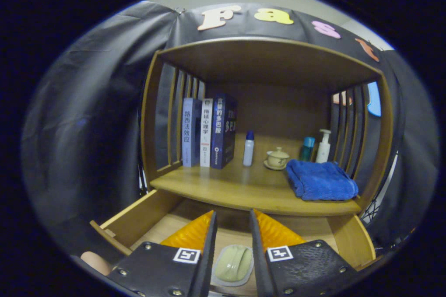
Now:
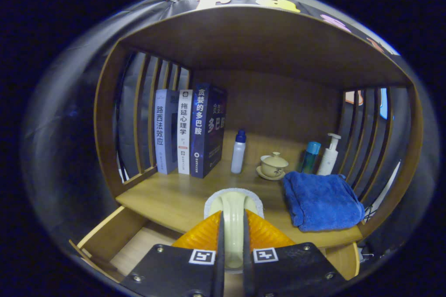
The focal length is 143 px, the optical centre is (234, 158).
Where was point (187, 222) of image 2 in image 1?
[212, 194]
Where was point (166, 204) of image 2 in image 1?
[195, 184]
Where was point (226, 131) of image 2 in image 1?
[237, 134]
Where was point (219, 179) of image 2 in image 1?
[233, 170]
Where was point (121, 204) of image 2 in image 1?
[154, 188]
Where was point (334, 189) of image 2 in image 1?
[328, 171]
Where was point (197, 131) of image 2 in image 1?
[217, 130]
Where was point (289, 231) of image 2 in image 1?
[294, 201]
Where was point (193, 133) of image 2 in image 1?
[213, 132]
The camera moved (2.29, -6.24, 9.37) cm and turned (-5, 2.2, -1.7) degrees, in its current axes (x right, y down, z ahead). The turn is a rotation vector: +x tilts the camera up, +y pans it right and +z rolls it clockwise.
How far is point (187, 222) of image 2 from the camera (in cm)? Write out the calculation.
Same point in image 1: (212, 194)
Lens distortion: too large to triangulate
Depth: about 21.4 cm
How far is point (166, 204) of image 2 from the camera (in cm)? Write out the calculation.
Same point in image 1: (195, 184)
Lens distortion: too large to triangulate
Depth: about 24.8 cm
